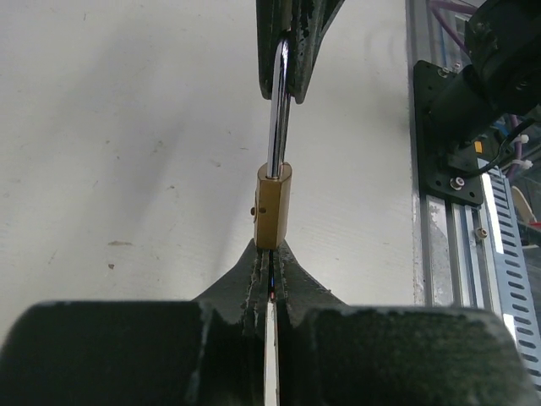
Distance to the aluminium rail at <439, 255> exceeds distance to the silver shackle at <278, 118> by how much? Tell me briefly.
19.3 cm behind.
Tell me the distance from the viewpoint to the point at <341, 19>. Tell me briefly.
41.8 cm, roughly.
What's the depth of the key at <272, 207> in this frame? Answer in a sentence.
I'd estimate 11.6 cm.
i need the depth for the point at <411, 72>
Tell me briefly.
Looks like 41.1 cm.
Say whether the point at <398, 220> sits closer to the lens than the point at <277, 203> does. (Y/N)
N
